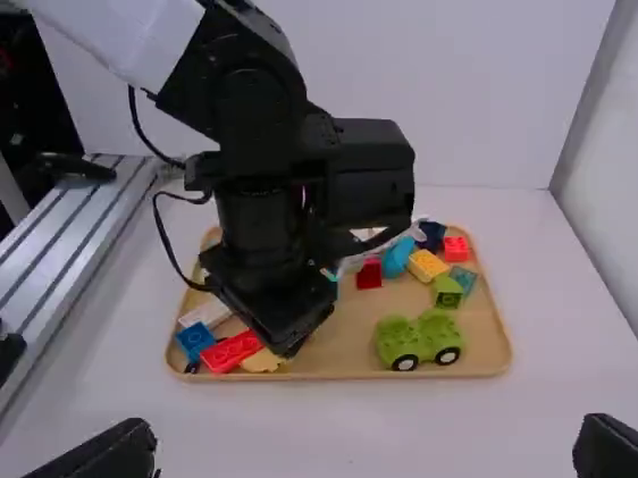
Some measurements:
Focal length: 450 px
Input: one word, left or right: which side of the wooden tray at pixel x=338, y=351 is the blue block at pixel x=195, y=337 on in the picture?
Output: left
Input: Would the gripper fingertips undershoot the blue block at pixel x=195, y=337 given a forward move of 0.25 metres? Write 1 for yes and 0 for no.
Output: 1
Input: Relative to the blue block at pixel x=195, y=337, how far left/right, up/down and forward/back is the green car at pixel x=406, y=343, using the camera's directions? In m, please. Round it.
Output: right 0.22 metres / down 0.01 metres / forward 0.01 metres
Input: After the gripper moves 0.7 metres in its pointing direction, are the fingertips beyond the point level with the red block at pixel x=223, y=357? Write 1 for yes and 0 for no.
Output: 1
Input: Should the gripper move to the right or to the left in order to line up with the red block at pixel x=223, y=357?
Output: left
